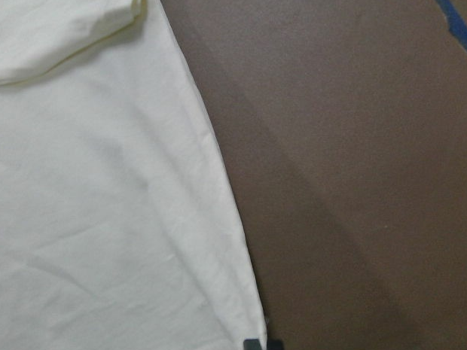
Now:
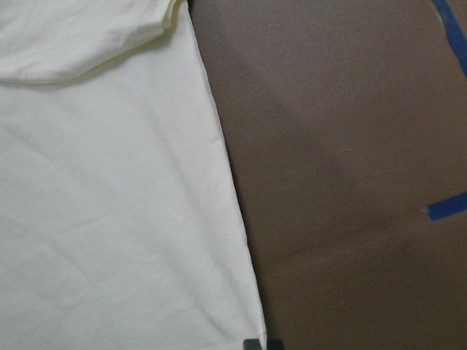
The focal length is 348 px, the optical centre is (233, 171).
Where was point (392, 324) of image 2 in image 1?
out of view
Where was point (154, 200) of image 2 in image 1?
[146, 290]
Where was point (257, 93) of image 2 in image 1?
[269, 156]
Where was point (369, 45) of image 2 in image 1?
[397, 98]
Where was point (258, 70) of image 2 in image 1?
[268, 129]
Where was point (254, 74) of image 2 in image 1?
[263, 133]
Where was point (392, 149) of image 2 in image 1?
[438, 222]
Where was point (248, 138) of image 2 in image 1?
[260, 210]
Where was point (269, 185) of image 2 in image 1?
[289, 269]
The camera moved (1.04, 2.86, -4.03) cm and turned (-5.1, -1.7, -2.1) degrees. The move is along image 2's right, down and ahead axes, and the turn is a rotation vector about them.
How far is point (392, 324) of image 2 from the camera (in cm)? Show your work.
Same point in image 1: out of view, so can't triangulate
Estimated depth ≈ 21.0 cm
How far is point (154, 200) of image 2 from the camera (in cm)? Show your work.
Same point in image 1: (146, 290)
Lens distortion: small
Without the rotation = (146, 290) rotated by (5.1, 1.7, 2.1) degrees = (155, 253)
Parallax in y = 253 − 200 = 53 px
Pixels from centre = 253 − 171 = 82 px
Depth = (focal length × move down − pixels from centre × move ahead) ÷ parallax = (348 × 2.86 − 82 × (-4.03)) ÷ 53 = (995.28 − (-330.46)) ÷ 53 = 1325.74 ÷ 53 = 25.0 cm
